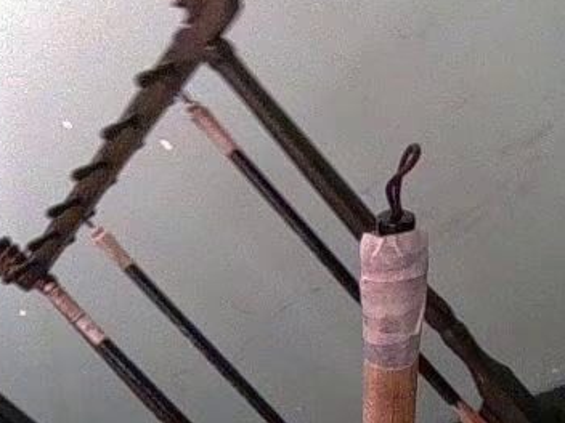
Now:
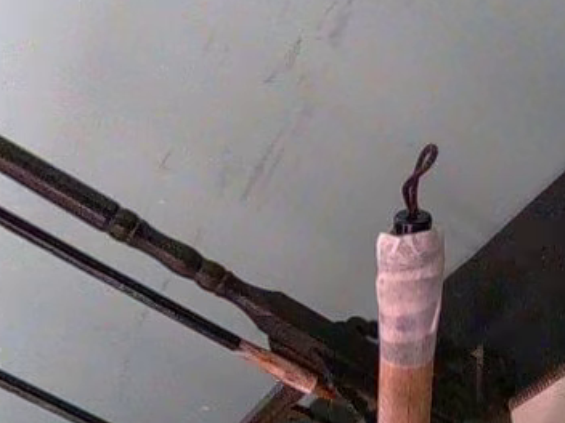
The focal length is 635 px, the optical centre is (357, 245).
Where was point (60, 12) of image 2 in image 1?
[337, 35]
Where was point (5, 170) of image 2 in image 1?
[321, 192]
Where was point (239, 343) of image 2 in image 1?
[457, 400]
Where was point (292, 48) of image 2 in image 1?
[538, 131]
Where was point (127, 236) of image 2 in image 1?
hidden
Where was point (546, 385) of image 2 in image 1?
out of view
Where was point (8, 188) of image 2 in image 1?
[214, 163]
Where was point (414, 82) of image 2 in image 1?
out of view
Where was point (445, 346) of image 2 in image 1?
out of view
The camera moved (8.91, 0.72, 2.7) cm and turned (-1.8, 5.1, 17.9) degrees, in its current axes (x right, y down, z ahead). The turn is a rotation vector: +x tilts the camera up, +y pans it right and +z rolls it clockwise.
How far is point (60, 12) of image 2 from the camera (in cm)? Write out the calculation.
Match in image 1: (337, 35)
Lens distortion: small
With the camera's turn undone = (337, 35) rotated by (1.8, -5.1, -17.9) degrees = (212, 36)
Shift in x = 212 - 60 = 152 px
Pixels from centre = 212 - 357 = -145 px
Depth = (focal length * move right - pixels from centre * move ahead) / shift = (635 * 8.91 - (-145) * 2.7) / 152 = (5657.85 - (-391.5)) / 152 = 6049.35 / 152 = 39.8 cm
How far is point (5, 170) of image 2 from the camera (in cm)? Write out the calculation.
Match in image 1: (321, 192)
Lens distortion: small
With the camera's turn undone = (321, 192) rotated by (1.8, -5.1, -17.9) degrees = (247, 194)
Shift in x = 247 - 5 = 242 px
Pixels from centre = 247 - 357 = -110 px
Depth = (focal length * move right - pixels from centre * move ahead) / shift = (635 * 8.91 - (-110) * 2.7) / 242 = (5657.85 - (-297)) / 242 = 5954.85 / 242 = 24.6 cm
